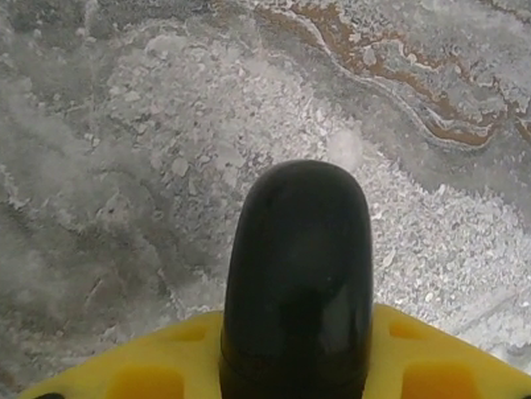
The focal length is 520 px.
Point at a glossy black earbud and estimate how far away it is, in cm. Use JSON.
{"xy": [295, 342], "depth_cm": 6.2}
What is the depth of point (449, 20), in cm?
16.9
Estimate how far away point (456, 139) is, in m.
0.167
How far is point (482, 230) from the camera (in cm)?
17.2
